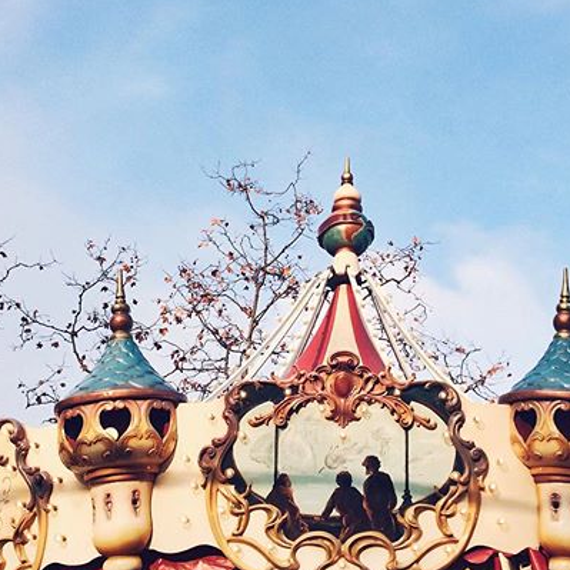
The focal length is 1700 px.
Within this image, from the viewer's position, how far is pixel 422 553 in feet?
29.3

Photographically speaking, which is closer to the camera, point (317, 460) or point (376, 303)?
point (317, 460)

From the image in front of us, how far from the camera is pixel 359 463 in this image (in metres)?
9.01

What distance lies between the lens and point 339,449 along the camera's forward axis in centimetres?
903

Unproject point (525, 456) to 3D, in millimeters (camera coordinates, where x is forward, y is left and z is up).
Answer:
(9019, -1275, -911)

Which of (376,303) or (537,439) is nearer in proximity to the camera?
(537,439)

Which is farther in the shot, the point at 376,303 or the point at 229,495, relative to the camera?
the point at 376,303

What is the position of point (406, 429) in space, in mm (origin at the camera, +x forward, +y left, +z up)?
(9018, -644, -766)

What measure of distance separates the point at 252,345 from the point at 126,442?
903 cm

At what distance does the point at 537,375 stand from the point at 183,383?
953cm

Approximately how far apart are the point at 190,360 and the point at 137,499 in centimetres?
940

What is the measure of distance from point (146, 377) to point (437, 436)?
1606 millimetres

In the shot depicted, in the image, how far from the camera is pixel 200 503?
29.7 ft

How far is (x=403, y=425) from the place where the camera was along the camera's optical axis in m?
9.00

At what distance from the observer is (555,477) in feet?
29.5

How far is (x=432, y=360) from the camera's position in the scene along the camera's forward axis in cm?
971

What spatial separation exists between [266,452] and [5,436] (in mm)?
1549

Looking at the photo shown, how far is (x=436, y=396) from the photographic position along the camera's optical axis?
355 inches

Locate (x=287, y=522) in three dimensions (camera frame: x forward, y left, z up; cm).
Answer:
(912, -2, -127)

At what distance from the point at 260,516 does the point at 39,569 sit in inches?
50.9

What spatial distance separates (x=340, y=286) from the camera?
11155mm
